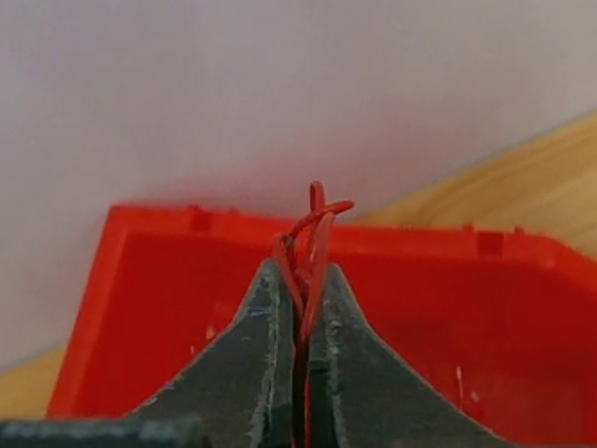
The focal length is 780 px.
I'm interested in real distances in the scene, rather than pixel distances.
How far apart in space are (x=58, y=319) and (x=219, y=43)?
15.7cm

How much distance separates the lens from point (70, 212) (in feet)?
0.82

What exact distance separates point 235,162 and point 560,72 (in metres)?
0.12

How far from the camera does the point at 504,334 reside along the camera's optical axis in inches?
10.11

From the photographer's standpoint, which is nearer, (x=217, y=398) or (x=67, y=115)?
(x=217, y=398)

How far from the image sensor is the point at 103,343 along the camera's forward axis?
9.56 inches

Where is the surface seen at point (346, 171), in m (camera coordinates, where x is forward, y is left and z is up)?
(0.283, -0.018, 0.020)

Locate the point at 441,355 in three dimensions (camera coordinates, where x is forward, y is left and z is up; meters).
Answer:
(0.274, -0.050, -0.046)

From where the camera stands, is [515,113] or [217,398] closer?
[217,398]

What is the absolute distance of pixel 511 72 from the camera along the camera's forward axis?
26.2 centimetres

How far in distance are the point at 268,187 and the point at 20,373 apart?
0.14m

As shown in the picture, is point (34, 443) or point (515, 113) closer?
point (34, 443)

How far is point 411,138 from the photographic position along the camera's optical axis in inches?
10.97

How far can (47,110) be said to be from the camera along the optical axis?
8.16 inches

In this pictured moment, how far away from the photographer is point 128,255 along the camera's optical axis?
25.0 centimetres

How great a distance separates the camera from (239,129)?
0.24m

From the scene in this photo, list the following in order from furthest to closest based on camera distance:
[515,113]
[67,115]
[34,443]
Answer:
[515,113]
[67,115]
[34,443]

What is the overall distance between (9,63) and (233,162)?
3.35 inches

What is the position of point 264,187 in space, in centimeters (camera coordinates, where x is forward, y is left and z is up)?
(27.5, 1.2, 1.3)

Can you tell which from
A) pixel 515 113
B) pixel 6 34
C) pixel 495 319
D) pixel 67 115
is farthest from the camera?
pixel 515 113

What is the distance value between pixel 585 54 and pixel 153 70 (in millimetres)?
153

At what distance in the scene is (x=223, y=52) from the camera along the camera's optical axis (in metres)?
0.21

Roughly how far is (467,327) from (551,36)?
10.0 centimetres
